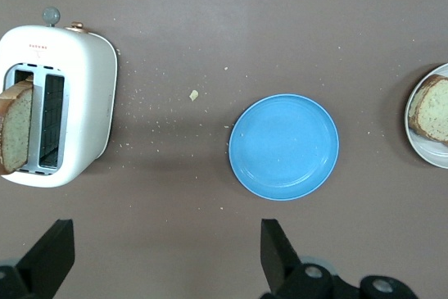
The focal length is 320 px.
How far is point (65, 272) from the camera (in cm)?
13.8
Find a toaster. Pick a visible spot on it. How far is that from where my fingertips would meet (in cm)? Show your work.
Where the fingertips would meet: pixel (168, 225), depth ≈ 16.4 cm
Toaster: pixel (79, 103), depth ≈ 42.2 cm
Ahead = object depth - fingertip depth = 42.2 - 16.4 = 25.8 cm
Right of the fingertips ≈ -13.4 cm
Down from the fingertips ≈ -6.5 cm
Total distance = √(ahead² + right² + down²) = √(25.8² + (-13.4)² + (-6.5)²) = 29.8 cm
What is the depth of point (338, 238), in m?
0.617
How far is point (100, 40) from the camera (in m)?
0.522
